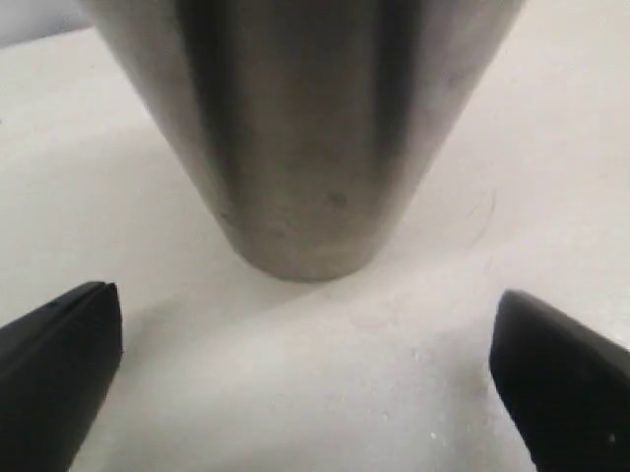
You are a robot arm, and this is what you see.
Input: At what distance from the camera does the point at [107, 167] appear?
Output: approx. 182 mm
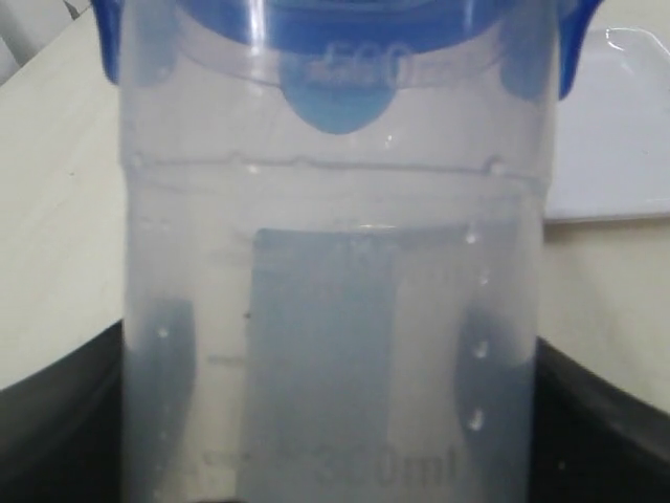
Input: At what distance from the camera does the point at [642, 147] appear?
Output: approx. 247 mm
